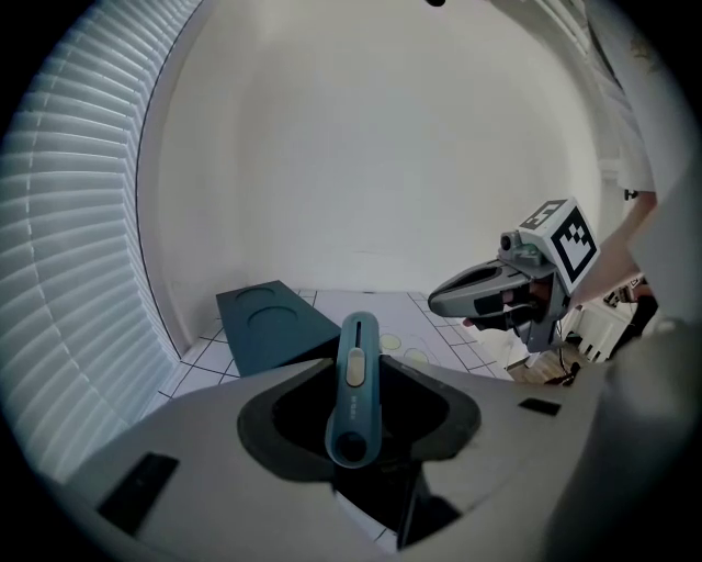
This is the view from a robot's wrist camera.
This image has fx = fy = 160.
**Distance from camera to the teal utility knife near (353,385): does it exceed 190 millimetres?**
No.

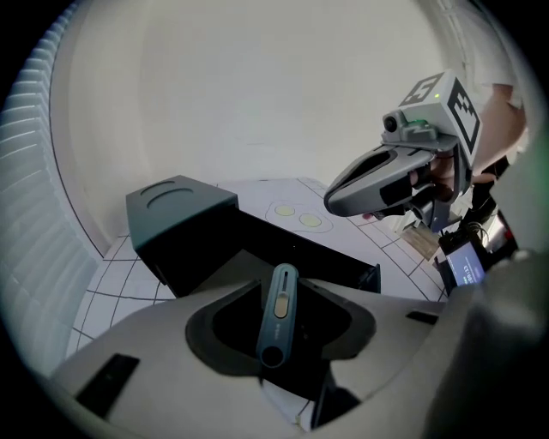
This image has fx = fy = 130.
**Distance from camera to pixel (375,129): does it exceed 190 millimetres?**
Yes.

